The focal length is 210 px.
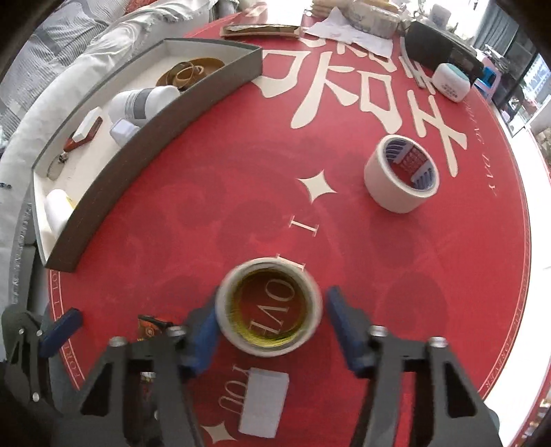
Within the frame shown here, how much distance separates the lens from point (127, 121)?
127 millimetres

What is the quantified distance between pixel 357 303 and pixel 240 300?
0.073 m

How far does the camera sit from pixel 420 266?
0.423 ft

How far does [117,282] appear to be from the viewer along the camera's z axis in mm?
124

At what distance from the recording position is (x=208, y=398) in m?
0.104

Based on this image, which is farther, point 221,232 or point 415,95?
point 415,95

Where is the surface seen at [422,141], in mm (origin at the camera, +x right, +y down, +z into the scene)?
(147, -94, 163)

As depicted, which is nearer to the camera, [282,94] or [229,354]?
[229,354]

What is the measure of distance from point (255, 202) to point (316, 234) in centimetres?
4.6

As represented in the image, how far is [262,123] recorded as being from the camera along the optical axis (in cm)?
16.2

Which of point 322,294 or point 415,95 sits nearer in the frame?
point 322,294

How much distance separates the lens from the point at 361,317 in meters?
0.086

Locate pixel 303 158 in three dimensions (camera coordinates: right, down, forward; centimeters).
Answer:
(2.0, -5.7, 15.2)

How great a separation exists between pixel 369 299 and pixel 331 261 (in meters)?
0.036

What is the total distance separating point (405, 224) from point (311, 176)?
3.14 inches

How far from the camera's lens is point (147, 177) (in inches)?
5.85

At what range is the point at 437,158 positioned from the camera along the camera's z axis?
0.158 metres
